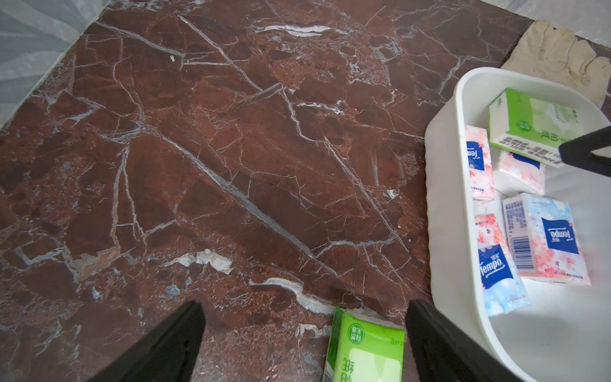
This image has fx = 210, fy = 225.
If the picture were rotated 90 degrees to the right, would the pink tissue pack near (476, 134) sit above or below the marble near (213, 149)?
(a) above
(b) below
b
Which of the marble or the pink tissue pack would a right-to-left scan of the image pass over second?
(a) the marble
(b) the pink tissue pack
a
